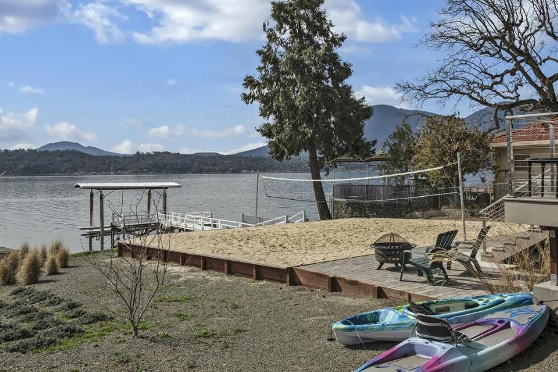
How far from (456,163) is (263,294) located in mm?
15948

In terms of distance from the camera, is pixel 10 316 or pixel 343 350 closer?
pixel 343 350

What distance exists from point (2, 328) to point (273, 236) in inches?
398

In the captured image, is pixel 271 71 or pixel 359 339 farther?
pixel 271 71

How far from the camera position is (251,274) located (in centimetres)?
1274

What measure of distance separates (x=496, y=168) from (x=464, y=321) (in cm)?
2093

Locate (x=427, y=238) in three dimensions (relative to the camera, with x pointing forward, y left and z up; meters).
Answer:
(16.31, -4.32, -1.53)

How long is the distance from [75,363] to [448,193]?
69.8ft

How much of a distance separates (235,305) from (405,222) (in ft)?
43.2

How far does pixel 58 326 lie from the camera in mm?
9348

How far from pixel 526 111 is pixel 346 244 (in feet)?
54.0

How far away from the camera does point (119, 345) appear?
7962mm

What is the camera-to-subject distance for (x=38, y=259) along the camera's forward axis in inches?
614

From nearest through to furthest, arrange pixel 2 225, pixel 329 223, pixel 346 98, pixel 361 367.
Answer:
1. pixel 361 367
2. pixel 329 223
3. pixel 346 98
4. pixel 2 225

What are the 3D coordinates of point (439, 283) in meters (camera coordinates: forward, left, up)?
(9.67, -2.77, -1.66)

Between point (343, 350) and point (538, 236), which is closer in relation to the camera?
point (343, 350)

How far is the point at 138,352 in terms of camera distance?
755 centimetres

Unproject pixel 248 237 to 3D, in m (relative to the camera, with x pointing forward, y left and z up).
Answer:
(18.85, 0.99, -1.67)

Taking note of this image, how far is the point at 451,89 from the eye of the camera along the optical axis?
2853 cm

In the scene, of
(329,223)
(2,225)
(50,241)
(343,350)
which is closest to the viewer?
(343,350)

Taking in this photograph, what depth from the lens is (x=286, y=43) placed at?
30558 mm

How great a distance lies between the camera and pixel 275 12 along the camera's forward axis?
99.1ft

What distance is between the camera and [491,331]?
6538 millimetres
